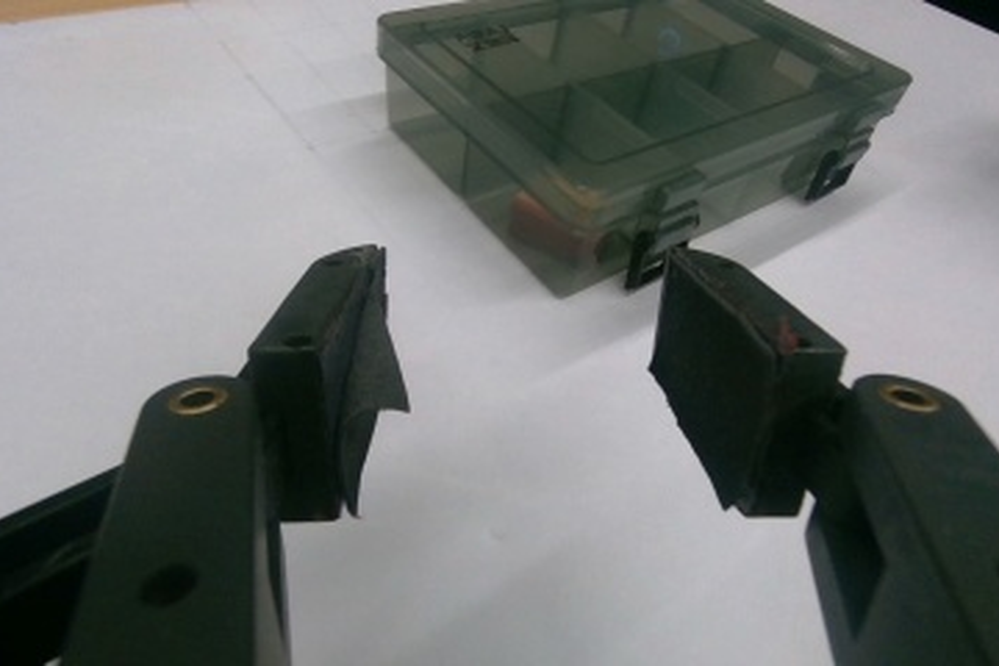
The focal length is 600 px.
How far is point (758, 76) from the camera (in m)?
0.28
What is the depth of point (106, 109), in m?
0.26
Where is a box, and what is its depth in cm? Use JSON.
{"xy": [614, 117], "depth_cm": 22.0}
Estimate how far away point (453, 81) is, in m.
0.22
